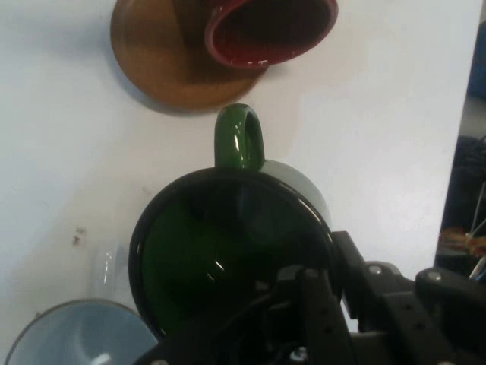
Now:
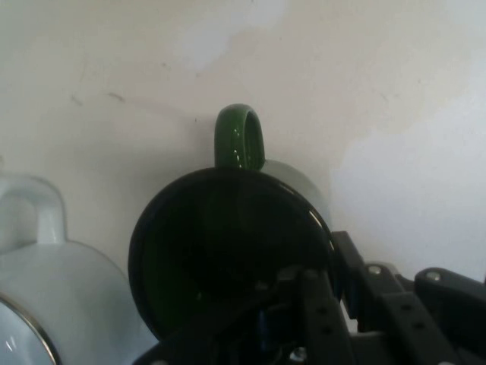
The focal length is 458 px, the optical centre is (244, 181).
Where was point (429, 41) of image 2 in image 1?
[382, 156]
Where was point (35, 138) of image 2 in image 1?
[115, 213]
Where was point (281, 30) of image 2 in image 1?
[290, 146]
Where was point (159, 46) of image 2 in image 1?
[209, 153]
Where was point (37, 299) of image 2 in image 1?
hidden
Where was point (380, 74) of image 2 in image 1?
[354, 174]
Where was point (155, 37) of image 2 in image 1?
[207, 147]
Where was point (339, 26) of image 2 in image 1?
[327, 145]
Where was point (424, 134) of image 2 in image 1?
[384, 213]
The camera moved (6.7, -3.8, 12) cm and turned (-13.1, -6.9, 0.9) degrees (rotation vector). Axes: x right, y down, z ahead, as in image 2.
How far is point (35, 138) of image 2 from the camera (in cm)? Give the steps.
Same point in image 1: (115, 213)
Lens distortion: small
With the camera's turn undone = (115, 213) rotated by (13.1, 6.9, -0.9) degrees = (172, 110)
Shift in x = 172 - 35 = 137 px
Pixels from centre = 172 - 244 = -72 px
Depth = (focal length × move right - pixels from centre × move ahead) / shift = (458 × 6.7 - (-72) × 12) / 137 = (3068.6 - (-864)) / 137 = 3932.6 / 137 = 28.7 cm
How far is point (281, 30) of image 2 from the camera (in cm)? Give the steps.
Same point in image 1: (290, 146)
Lens distortion: small
With the camera's turn undone = (290, 146) rotated by (13.1, 6.9, -0.9) degrees = (349, 34)
Shift in x = 349 - 281 = 68 px
Pixels from centre = 349 - 244 = 105 px
Depth = (focal length × move right - pixels from centre × move ahead) / shift = (458 × 6.7 - 105 × 12) / 68 = (3068.6 - 1260) / 68 = 1808.6 / 68 = 26.6 cm
